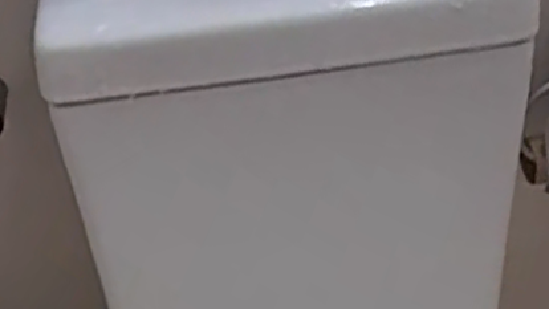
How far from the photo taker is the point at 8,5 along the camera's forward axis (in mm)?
717

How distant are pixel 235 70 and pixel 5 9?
22.4 cm

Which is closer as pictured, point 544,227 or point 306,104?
point 306,104

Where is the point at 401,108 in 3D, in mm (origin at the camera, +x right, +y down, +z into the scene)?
(84, -31, 625)

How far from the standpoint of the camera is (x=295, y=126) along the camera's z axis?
2.137ft

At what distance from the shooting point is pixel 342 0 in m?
0.603

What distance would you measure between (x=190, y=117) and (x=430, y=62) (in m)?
0.166

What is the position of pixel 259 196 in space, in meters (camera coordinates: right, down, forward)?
(-0.012, 0.033, 0.735)

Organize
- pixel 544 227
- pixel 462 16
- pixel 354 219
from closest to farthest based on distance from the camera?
pixel 462 16 → pixel 354 219 → pixel 544 227

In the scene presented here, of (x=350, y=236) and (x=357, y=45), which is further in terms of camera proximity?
(x=350, y=236)

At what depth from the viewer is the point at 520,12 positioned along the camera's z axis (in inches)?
23.42

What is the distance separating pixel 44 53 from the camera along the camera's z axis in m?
0.588

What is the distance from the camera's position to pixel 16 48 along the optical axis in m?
0.733

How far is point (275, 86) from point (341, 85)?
1.72 inches

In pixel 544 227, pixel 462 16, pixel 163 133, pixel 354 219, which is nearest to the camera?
pixel 462 16

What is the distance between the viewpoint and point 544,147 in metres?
0.803

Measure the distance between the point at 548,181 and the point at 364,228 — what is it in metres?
0.201

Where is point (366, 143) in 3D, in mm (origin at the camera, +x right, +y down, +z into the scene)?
(64, -7, 652)

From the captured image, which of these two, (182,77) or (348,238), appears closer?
(182,77)

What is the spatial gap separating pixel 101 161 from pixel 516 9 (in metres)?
0.294

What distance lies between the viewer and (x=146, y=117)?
2.048ft

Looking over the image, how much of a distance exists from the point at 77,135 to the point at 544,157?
407mm

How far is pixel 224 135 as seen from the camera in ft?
2.214
